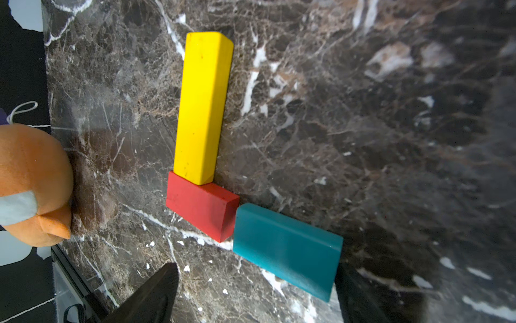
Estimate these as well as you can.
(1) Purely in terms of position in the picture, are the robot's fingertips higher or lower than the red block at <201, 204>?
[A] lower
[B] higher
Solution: [A]
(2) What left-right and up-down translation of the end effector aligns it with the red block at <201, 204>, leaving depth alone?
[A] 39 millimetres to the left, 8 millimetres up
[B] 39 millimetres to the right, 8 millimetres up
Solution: [A]
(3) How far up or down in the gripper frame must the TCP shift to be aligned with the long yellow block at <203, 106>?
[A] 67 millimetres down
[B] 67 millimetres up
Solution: [B]
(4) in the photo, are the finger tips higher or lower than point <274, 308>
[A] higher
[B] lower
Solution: [A]
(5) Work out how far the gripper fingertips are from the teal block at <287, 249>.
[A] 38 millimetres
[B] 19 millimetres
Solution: [B]
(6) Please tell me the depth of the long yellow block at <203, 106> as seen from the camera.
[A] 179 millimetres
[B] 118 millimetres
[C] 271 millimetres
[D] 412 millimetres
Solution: [B]
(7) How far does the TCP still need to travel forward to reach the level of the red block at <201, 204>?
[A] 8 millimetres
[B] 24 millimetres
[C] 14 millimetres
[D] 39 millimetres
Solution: [D]
